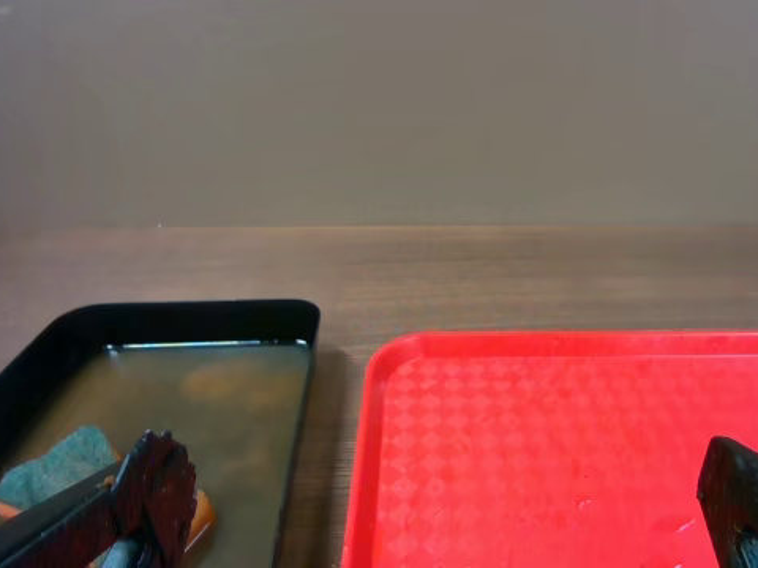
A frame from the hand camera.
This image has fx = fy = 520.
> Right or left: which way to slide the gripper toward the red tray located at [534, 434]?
Right
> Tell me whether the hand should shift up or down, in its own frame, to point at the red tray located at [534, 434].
Down
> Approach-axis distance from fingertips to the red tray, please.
7.1 inches
